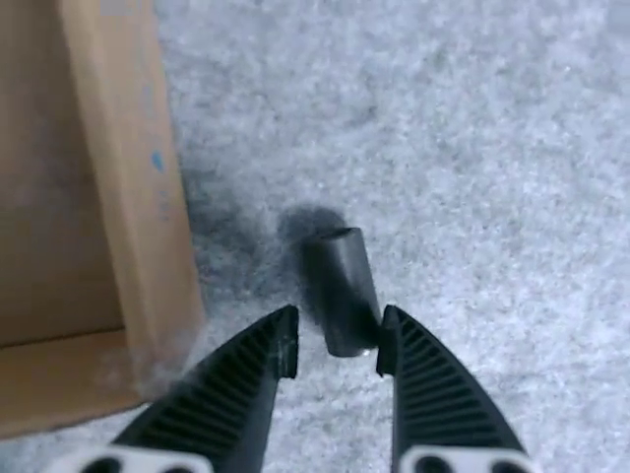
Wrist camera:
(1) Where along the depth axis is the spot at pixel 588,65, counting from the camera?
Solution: Approximately 15.3 cm.
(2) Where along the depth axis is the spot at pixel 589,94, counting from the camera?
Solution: Approximately 15.4 cm.
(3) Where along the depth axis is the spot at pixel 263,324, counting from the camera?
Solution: Approximately 11.5 cm.
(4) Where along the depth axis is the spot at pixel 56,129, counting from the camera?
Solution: Approximately 13.5 cm.
